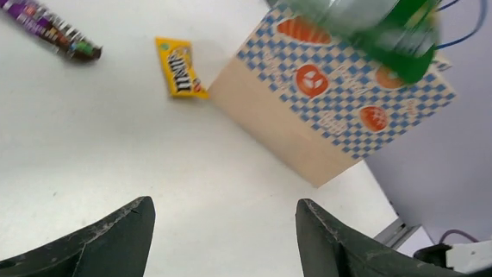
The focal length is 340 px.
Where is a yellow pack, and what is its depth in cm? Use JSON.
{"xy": [176, 52], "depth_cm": 58.0}
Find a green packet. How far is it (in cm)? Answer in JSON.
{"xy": [383, 10], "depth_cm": 19.3}
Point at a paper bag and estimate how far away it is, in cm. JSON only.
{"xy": [323, 105], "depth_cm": 51.5}
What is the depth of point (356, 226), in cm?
66.2
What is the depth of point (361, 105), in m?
0.50
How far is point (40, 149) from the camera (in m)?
0.39
